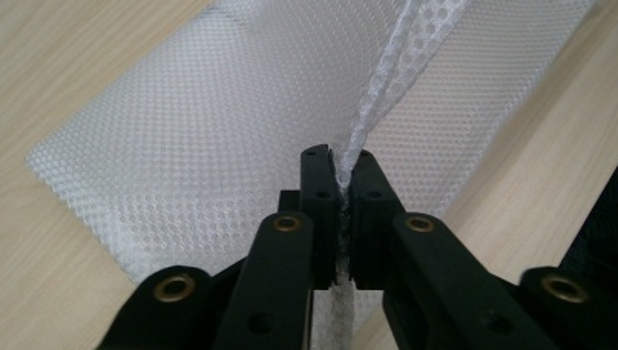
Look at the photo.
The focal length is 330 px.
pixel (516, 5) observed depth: 8 in
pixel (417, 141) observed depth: 7 in
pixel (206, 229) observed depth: 6 in
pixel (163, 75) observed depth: 8 in
